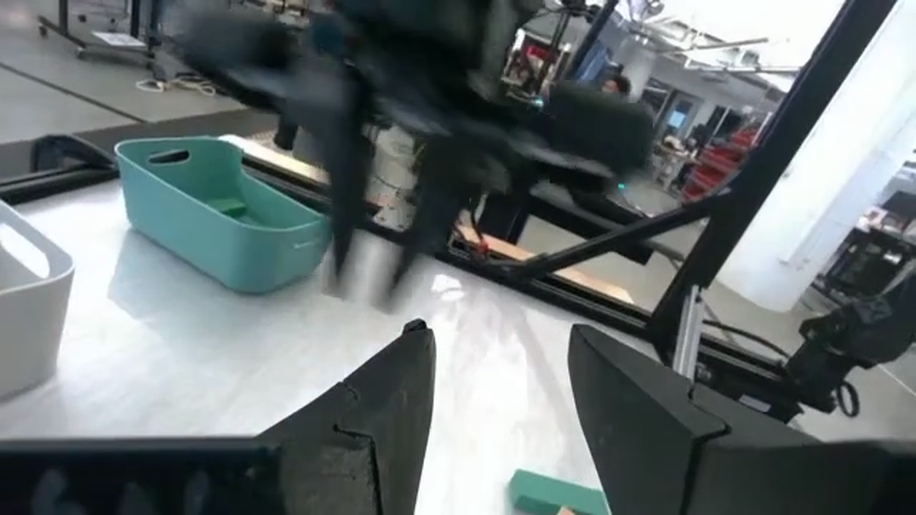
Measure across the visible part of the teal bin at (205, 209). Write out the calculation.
Actual size ≈ 21.8 cm
Edges: (117, 145), (313, 268)
Size in the image = √((313 - 117)² + (268 - 145)²) = 231 px
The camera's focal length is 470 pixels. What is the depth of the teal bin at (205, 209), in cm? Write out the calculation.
Distance = focal length × actual size / size in the image = 470 × 21.8 / 231 = 44.4 cm
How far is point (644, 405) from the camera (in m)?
0.071
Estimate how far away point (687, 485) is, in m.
0.061
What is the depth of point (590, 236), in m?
0.962
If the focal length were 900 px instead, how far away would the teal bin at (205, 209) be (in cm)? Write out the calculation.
Distance = focal length × actual size / size in the image = 900 × 21.8 / 231 = 84.9 cm
